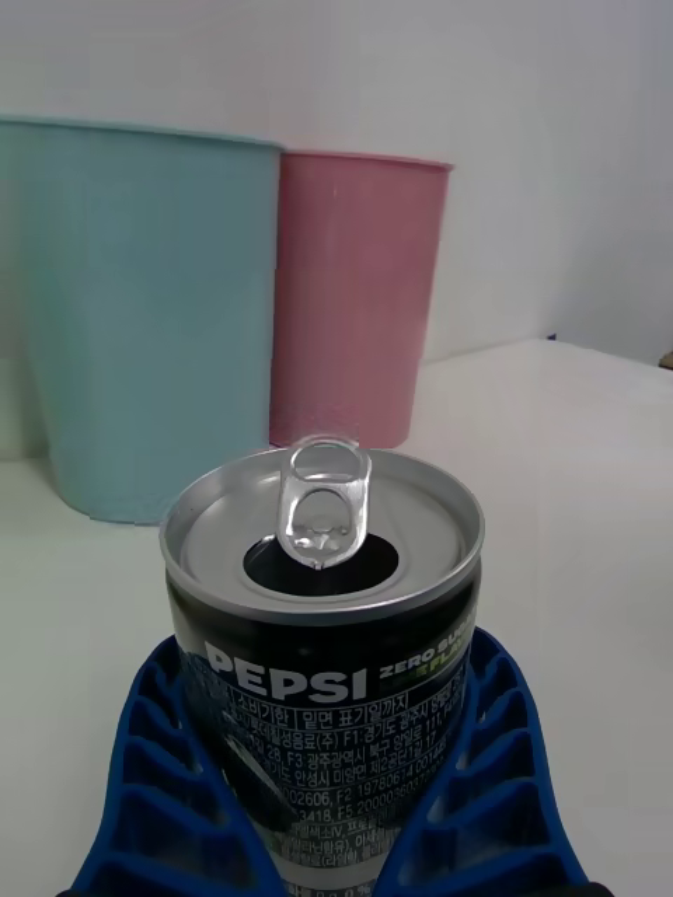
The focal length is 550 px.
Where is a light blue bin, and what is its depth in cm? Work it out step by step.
Pixel: (147, 297)
Edges: (124, 520), (140, 129)
Apparent span = √((140 - 124)² + (520 - 129)²) = 391 px
Real span ≈ 22.3 cm
Depth = focal length · real span / apparent span = 550 · 22.3 / 391 = 31.4 cm
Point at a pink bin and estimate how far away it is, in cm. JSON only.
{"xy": [356, 259], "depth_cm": 38.8}
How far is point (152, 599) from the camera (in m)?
0.296
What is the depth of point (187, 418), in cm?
33.3
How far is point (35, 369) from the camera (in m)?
0.337
